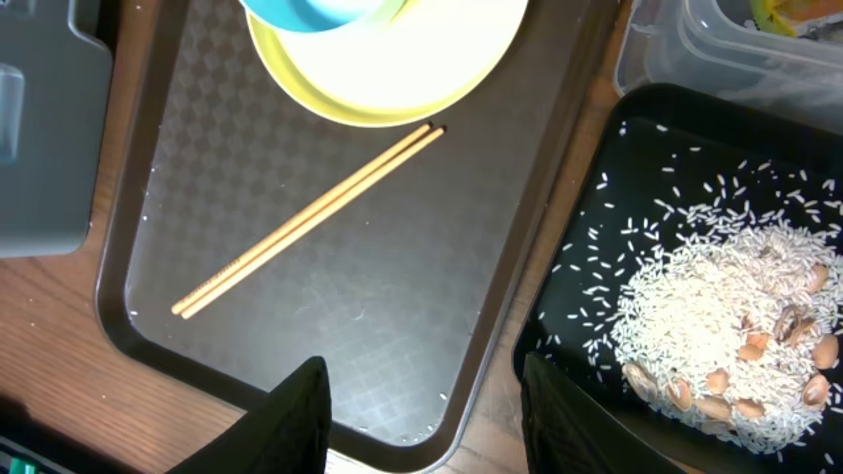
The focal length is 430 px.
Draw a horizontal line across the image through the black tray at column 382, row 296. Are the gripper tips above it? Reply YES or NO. NO.
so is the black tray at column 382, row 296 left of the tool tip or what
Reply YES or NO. YES
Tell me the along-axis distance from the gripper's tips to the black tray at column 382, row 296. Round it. Around 0.18 metres forward.
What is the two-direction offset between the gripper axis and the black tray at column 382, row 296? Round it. Move the gripper 0.03 metres left and 0.09 metres down.
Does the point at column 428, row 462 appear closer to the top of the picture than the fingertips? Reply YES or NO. NO.
